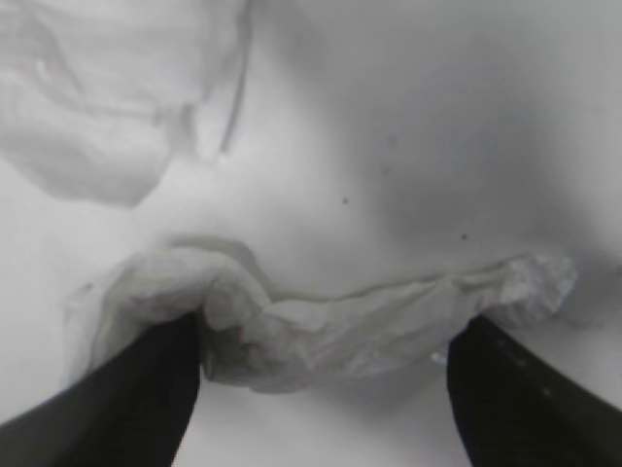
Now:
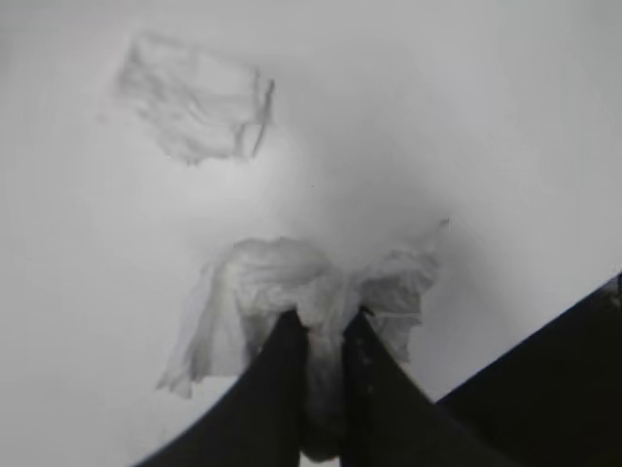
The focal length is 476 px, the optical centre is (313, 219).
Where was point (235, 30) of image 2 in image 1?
out of view
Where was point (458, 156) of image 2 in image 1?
out of view
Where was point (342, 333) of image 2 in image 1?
on the gripper
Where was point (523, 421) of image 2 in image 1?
out of view
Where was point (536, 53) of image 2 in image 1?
out of view
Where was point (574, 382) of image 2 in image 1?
out of view
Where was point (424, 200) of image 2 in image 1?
[586, 248]
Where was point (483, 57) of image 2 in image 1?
out of view
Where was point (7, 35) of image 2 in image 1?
out of view
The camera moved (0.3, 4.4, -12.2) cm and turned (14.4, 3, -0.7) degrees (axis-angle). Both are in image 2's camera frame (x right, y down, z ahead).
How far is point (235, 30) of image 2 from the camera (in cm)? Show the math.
Same point in image 1: out of view, so can't triangulate
Estimated depth ≈ 21.1 cm
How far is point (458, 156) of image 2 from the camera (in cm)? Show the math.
Same point in image 1: out of view, so can't triangulate
Estimated depth ≈ 22.8 cm
